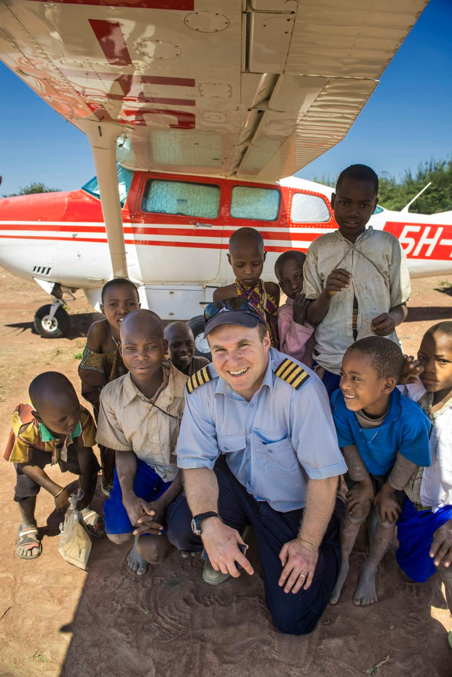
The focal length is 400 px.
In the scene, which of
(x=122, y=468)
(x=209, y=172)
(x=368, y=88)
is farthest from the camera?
(x=209, y=172)

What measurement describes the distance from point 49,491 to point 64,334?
4862 mm

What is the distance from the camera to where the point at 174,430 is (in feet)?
7.88

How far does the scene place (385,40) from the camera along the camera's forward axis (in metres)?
2.13

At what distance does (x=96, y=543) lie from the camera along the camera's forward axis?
103 inches

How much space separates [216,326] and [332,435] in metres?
0.75

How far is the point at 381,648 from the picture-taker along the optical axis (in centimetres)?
191

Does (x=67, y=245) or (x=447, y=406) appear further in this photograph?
(x=67, y=245)

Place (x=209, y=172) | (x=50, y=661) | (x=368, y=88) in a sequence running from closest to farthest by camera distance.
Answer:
(x=50, y=661) → (x=368, y=88) → (x=209, y=172)

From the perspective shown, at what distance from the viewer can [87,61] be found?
2768 millimetres

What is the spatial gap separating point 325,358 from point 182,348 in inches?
41.1

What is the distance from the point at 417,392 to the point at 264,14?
2.10 m

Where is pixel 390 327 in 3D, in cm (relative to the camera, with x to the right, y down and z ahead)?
(92, -6, 225)

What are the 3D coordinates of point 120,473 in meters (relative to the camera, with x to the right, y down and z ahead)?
(-0.63, 0.81, 2.38)

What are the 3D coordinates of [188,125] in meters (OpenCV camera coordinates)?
(-0.37, -2.10, 3.94)

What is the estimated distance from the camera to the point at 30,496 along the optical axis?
8.49 feet

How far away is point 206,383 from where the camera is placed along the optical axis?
6.91 feet

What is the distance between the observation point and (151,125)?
403 centimetres

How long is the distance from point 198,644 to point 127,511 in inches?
28.5

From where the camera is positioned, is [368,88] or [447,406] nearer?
[447,406]

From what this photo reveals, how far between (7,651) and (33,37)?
11.4 feet

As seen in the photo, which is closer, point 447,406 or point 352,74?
point 447,406

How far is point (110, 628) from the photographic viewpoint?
203 centimetres
